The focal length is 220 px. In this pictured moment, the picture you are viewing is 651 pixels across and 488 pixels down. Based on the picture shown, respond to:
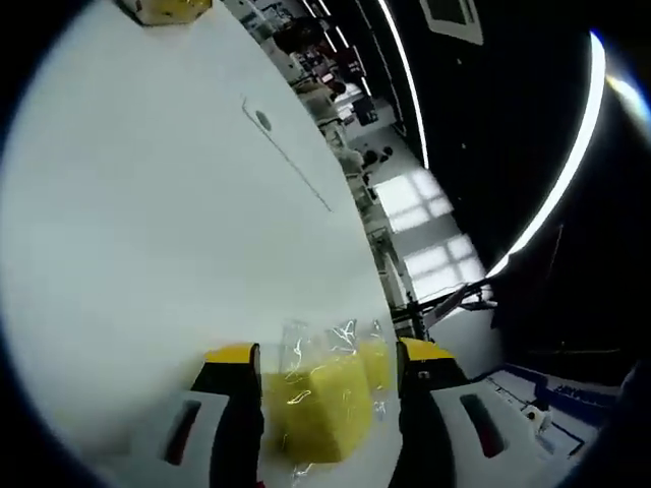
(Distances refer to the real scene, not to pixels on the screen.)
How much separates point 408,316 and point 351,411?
882 mm

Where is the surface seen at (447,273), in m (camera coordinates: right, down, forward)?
(2.649, 0.668, 4.334)

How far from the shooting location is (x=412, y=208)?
5.117 metres

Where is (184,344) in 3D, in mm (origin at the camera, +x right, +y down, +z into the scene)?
(-72, 49, 80)

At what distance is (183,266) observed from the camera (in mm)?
99

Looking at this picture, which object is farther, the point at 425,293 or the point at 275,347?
the point at 425,293

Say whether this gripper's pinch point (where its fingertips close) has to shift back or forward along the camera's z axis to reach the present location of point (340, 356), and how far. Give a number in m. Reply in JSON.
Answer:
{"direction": "forward", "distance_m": 0.033}

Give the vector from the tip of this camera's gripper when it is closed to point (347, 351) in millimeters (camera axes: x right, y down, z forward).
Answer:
(18, 46, 53)

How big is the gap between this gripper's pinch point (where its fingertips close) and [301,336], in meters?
0.073

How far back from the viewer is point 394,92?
14.980ft

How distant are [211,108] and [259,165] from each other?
0.092 m

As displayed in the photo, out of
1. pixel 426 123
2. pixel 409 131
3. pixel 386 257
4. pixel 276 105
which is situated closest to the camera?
pixel 276 105

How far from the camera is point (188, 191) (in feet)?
0.391

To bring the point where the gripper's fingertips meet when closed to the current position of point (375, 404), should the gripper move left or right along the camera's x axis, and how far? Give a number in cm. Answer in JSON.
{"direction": "right", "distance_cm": 7.9}

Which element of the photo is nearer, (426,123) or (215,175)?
(215,175)

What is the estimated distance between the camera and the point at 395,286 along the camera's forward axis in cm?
205.1

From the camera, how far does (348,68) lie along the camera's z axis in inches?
95.41

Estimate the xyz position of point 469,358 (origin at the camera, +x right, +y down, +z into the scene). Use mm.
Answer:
(2861, 2335, 3274)

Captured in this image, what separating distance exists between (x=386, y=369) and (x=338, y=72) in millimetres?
3611

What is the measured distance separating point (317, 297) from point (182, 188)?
187 mm

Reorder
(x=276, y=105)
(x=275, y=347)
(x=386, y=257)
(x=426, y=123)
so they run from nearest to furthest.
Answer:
(x=275, y=347) < (x=276, y=105) < (x=386, y=257) < (x=426, y=123)

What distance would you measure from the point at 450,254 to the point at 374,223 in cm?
196.5

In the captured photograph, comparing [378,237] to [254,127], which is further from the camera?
[378,237]

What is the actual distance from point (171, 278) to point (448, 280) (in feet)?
16.639

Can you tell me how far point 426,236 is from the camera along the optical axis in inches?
188.21

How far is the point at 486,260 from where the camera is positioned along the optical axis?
4.041m

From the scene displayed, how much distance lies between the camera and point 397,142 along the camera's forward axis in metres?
5.895
